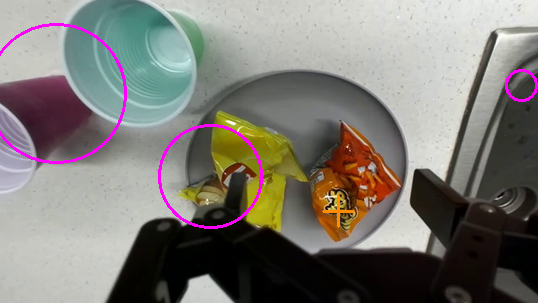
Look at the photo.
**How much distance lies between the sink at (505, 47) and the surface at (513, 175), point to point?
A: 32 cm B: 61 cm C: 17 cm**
C

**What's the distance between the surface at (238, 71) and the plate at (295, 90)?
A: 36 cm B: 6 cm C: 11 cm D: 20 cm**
B

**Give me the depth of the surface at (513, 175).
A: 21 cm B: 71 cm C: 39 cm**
C

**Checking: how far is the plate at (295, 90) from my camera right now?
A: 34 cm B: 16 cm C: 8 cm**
A

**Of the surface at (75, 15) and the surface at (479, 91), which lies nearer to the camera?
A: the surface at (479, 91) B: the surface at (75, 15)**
B

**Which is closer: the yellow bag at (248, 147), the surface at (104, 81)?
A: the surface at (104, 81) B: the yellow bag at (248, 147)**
A

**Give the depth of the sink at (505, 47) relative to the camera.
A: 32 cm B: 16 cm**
A

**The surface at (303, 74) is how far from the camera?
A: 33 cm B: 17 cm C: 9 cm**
A

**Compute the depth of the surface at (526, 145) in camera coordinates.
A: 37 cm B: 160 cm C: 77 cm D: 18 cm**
A

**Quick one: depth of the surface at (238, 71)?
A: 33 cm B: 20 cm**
A

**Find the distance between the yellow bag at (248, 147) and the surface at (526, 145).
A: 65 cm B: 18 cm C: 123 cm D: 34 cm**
D

